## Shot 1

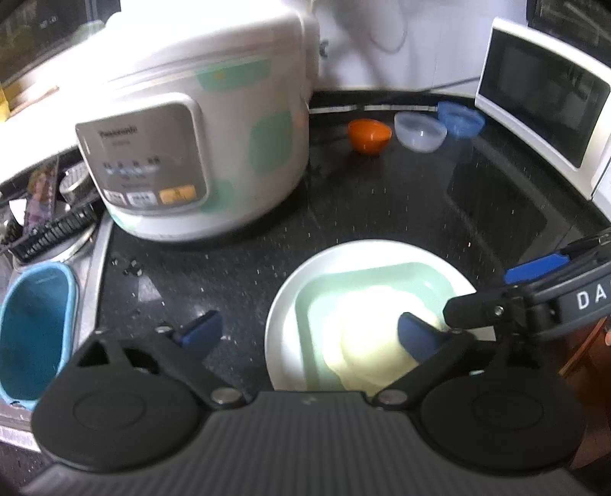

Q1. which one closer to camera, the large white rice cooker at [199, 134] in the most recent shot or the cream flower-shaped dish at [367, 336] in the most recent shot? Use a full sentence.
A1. Of the cream flower-shaped dish at [367, 336] in the most recent shot and the large white rice cooker at [199, 134] in the most recent shot, the one nearer the lens is the large white rice cooker.

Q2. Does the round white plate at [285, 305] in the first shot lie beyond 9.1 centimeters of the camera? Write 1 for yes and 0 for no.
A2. 1

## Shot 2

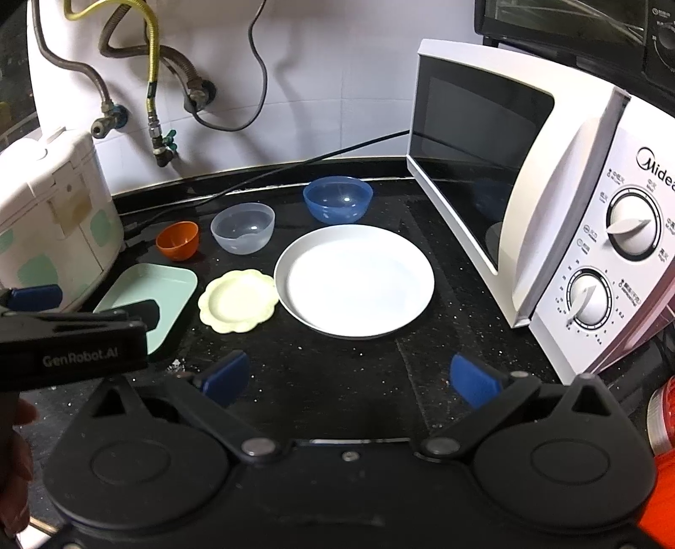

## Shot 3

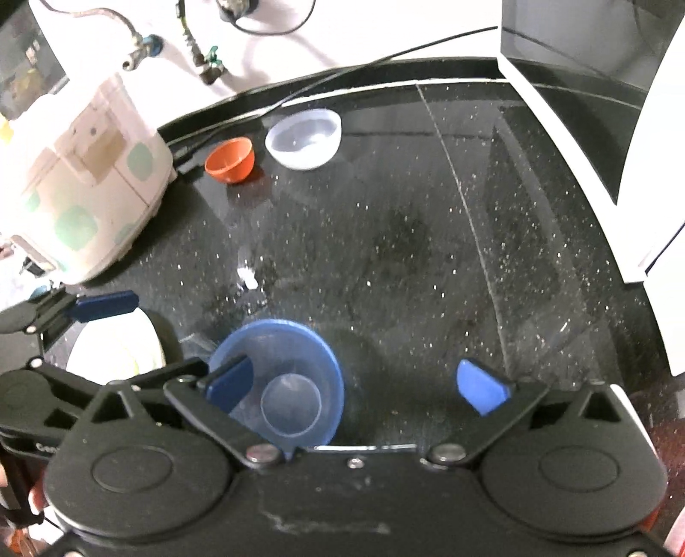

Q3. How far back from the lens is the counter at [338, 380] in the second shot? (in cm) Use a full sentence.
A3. Measured from the camera, the counter at [338, 380] in the second shot is 27.6 centimeters away.

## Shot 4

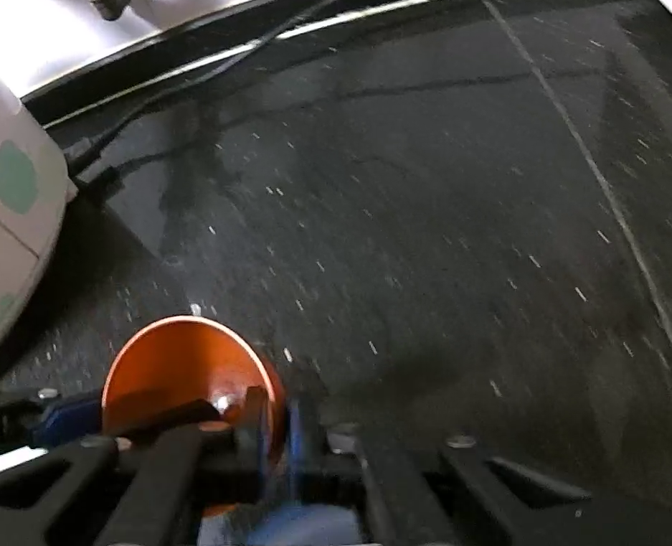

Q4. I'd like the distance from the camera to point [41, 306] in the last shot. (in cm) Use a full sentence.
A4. The camera's distance to point [41, 306] in the last shot comes out to 35.3 centimeters.

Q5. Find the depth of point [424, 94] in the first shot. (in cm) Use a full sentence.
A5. The distance between the lens and point [424, 94] in the first shot is 54.1 centimeters.

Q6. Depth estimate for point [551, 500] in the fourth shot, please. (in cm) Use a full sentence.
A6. The camera is separated from point [551, 500] in the fourth shot by 7.3 centimeters.

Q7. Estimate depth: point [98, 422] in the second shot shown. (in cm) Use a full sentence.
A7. The depth of point [98, 422] in the second shot shown is 4.9 centimeters.

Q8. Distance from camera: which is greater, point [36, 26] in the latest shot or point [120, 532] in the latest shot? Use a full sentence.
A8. Of point [36, 26] in the latest shot and point [120, 532] in the latest shot, the one sitting further away is point [36, 26] in the latest shot.

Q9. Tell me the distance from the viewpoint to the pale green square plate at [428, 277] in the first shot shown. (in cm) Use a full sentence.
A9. Relative to the camera, the pale green square plate at [428, 277] in the first shot shown sits at a depth of 24.1 centimeters.

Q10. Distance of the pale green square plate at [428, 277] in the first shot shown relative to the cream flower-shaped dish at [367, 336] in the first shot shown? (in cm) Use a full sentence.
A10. The 3D distance between the cream flower-shaped dish at [367, 336] in the first shot shown and the pale green square plate at [428, 277] in the first shot shown comes to 8.1 centimeters.

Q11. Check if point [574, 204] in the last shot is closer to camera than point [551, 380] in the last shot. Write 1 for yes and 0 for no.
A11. 0

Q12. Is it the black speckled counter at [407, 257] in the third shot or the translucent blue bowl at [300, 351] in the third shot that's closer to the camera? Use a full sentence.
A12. Between the black speckled counter at [407, 257] in the third shot and the translucent blue bowl at [300, 351] in the third shot, the one closer to the camera is the translucent blue bowl.

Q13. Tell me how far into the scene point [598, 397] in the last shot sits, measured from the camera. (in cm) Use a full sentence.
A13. The camera's distance to point [598, 397] in the last shot comes out to 23.5 centimeters.

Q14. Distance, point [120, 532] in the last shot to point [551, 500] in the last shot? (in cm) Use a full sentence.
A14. Going straight from point [120, 532] in the last shot to point [551, 500] in the last shot covers 6.2 centimeters.

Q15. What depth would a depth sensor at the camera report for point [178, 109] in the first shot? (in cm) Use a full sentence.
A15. The camera's distance to point [178, 109] in the first shot comes out to 15.8 centimeters.

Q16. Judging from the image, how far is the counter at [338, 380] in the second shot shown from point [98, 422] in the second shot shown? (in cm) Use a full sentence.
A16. Measured point to point, the counter at [338, 380] in the second shot shown and point [98, 422] in the second shot shown are 24.0 centimeters apart.

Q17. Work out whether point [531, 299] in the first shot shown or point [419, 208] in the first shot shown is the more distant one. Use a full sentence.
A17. Between point [531, 299] in the first shot shown and point [419, 208] in the first shot shown, the object deeper in the scene is point [419, 208] in the first shot shown.

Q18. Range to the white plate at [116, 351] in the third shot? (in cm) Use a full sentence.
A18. The white plate at [116, 351] in the third shot is at a depth of 27.2 centimeters.

